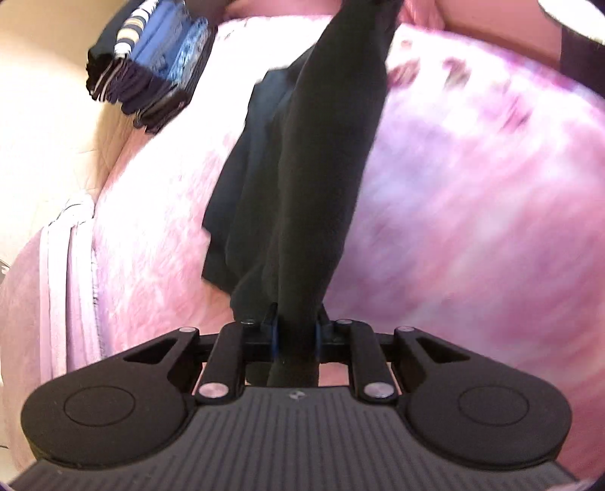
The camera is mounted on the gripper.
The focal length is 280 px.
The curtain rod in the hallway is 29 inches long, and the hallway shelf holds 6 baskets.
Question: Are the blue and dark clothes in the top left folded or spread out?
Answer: Folded and stacked

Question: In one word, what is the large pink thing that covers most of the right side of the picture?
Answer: Blanket

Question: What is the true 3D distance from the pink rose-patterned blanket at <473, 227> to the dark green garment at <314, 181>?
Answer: Close to 139 mm.

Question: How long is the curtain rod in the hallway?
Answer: 29 inches

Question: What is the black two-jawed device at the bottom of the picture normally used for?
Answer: Gripping and holding things

